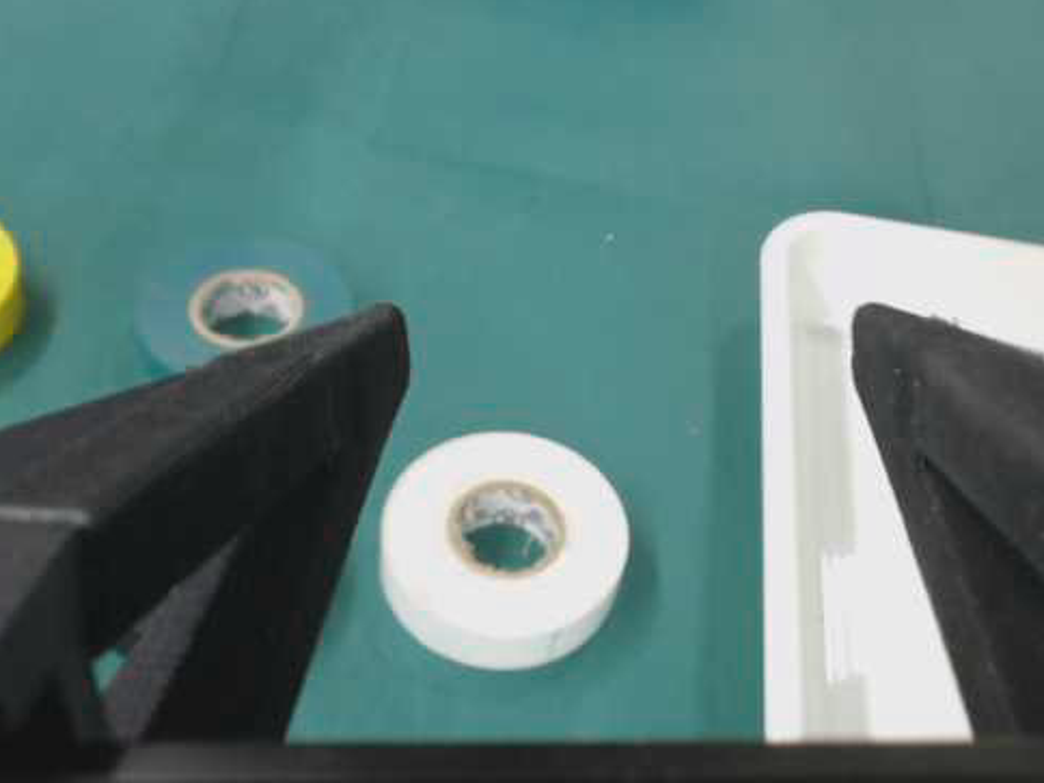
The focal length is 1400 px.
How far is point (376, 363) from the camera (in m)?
0.143
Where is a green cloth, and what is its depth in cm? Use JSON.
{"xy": [546, 136], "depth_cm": 59.3}
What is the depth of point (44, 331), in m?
0.469
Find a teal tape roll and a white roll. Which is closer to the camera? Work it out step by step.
Teal tape roll: at (210, 303), depth ~ 47.4 cm
White roll: at (488, 615), depth ~ 40.1 cm
Depths: 40.1 < 47.4
Closer to the camera: white roll
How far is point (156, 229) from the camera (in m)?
0.512
